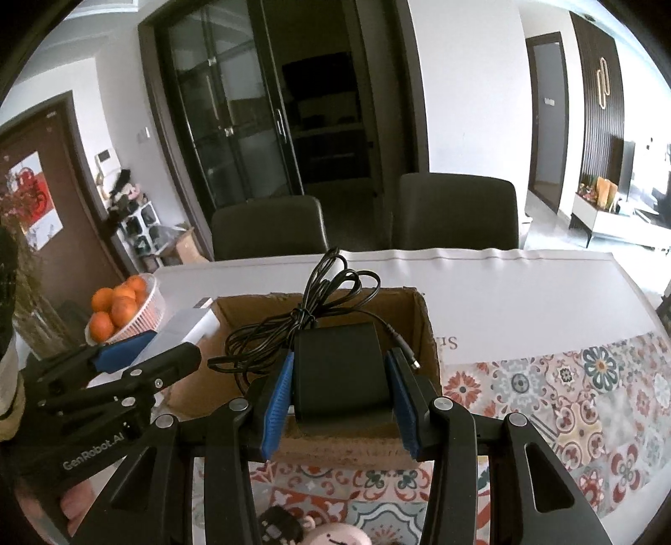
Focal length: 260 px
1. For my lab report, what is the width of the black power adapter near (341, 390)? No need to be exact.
4 centimeters.
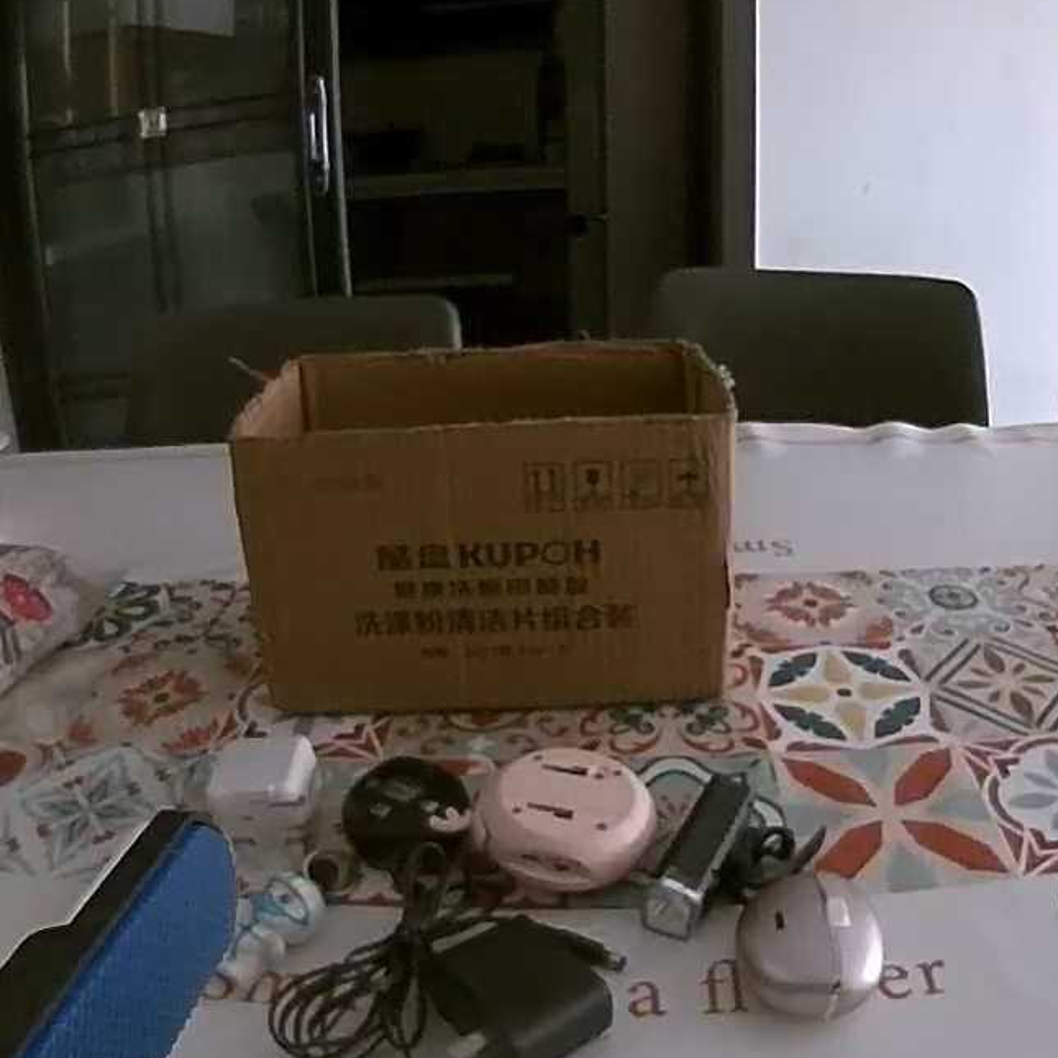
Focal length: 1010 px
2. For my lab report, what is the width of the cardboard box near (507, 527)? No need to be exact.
23 centimeters.
